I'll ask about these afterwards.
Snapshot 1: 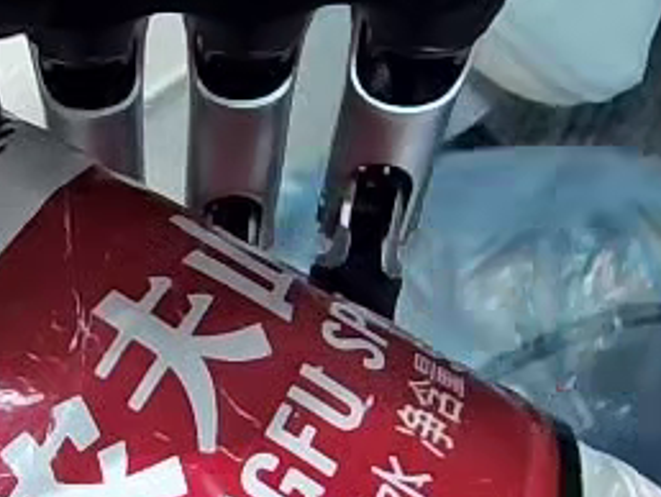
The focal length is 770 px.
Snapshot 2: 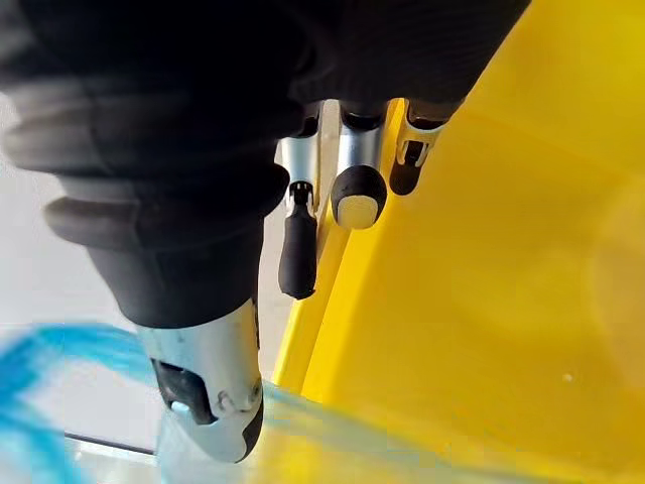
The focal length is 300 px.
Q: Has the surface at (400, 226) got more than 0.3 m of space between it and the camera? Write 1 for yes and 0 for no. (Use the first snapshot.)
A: 0
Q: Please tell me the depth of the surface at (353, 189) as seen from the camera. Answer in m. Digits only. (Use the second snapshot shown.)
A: 0.105
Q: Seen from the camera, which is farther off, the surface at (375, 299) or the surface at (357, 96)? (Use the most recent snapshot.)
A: surface at (375, 299)
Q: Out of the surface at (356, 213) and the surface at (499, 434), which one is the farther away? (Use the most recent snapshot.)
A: surface at (499, 434)
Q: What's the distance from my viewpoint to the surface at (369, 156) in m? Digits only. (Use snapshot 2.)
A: 0.113
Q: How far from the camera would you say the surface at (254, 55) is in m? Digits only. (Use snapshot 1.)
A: 0.126
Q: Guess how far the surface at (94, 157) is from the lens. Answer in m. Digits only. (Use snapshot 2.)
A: 0.041
